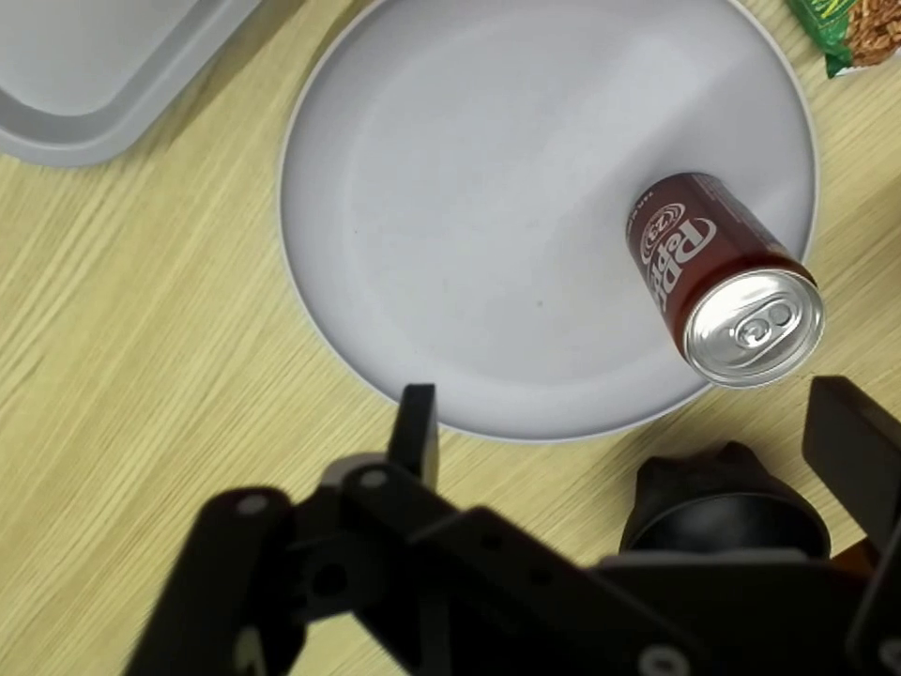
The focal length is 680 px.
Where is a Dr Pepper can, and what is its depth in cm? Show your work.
Pixel: (735, 294)
Endpoints: (670, 329), (769, 233)
Size in the image = sqrt((769 - 670)^2 + (329 - 233)^2) = 138 px
Physical size ≈ 5.3 cm
Depth = focal length * physical size / size in the image = 680 * 5.3 / 138 = 26.1 cm
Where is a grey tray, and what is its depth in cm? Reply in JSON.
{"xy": [55, 73], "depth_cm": 31.4}
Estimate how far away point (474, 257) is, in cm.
36.3
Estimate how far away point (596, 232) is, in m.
0.354
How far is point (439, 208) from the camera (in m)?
0.348
